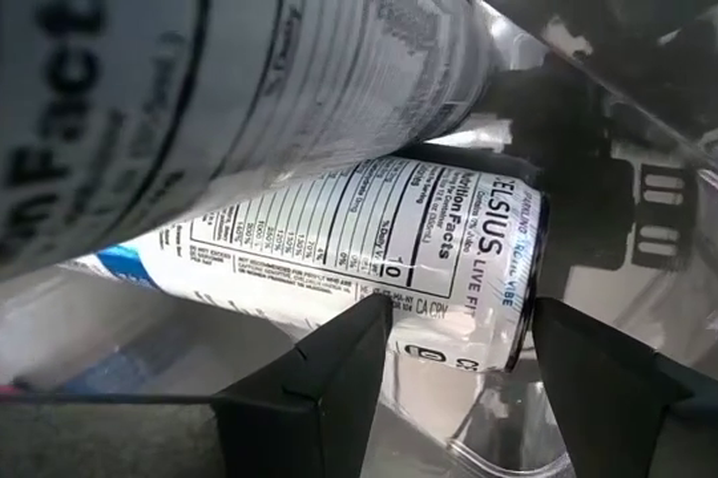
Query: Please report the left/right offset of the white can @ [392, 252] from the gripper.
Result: left 1.7 centimeters
